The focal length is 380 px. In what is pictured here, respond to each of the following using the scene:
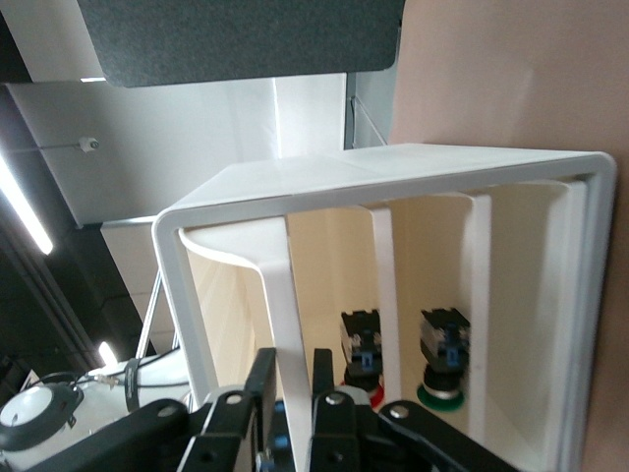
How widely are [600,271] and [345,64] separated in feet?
8.794

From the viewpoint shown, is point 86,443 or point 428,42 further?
point 428,42

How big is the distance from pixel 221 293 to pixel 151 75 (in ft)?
8.781

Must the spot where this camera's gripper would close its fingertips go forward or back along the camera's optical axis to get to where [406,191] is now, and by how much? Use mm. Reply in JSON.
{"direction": "forward", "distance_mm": 65}

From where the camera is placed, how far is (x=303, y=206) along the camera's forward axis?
0.226 meters

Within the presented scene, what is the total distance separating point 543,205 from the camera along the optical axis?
278 mm

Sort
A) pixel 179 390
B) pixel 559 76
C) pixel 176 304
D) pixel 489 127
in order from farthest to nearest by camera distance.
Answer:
1. pixel 179 390
2. pixel 489 127
3. pixel 559 76
4. pixel 176 304

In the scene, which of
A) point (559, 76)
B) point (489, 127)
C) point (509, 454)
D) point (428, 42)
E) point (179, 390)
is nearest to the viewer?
point (559, 76)

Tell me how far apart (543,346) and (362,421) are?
255 millimetres

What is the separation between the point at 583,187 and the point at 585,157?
2.1 centimetres

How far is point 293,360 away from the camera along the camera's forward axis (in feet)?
0.556

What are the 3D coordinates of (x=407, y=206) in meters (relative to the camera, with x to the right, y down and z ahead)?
(0.069, -0.026, 0.292)

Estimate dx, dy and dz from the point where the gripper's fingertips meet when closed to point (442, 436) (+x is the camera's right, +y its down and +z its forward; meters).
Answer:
(0.043, -0.011, -0.065)

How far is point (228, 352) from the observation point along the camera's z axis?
302 mm

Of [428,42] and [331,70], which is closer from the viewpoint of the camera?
[428,42]

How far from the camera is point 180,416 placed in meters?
0.109

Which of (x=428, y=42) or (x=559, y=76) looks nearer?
(x=559, y=76)

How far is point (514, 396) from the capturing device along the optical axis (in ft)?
1.147

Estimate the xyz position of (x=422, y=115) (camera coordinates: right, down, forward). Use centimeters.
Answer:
(15.2, -18.1, 55.3)

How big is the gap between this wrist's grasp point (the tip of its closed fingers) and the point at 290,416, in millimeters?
23

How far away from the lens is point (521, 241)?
0.991ft

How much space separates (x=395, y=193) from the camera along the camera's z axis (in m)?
0.229

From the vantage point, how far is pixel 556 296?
0.279m

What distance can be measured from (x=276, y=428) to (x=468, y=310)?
6.81 inches

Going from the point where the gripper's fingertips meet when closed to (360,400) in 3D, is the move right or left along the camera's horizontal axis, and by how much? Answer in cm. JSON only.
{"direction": "right", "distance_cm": 2.8}

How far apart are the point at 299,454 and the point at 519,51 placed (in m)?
0.360

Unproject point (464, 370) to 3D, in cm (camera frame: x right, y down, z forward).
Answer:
(11.6, 10.3, 29.9)
